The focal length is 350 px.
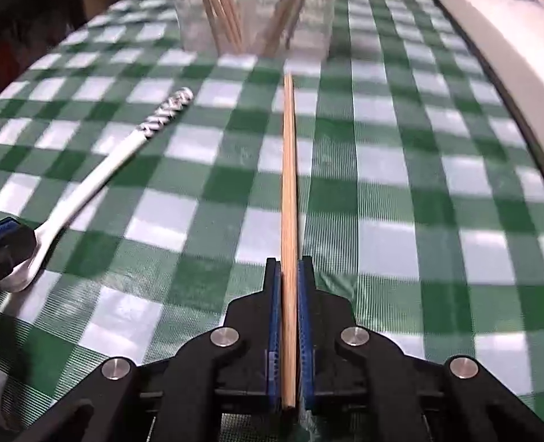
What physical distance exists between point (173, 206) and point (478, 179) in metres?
0.18

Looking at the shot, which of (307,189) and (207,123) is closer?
(307,189)

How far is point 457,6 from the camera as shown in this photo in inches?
13.15

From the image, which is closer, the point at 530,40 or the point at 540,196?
the point at 540,196

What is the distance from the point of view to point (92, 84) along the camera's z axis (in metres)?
0.26

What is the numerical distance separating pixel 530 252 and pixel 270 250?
14.7 cm

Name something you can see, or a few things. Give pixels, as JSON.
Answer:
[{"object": "single wooden chopstick", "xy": [289, 175]}]

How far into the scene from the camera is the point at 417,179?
194mm

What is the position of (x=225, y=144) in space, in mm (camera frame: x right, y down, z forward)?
(-29, -47, 212)

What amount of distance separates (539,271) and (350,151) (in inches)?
5.36

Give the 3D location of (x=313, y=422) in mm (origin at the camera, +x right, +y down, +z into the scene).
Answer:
(15, 78, 118)

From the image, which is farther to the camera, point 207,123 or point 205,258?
point 207,123

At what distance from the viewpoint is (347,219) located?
0.582 ft

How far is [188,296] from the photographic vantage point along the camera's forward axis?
5.98 inches

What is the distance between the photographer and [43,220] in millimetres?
175

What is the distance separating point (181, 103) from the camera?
23.6 centimetres

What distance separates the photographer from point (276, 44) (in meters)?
0.28

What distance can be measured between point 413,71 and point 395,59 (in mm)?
24
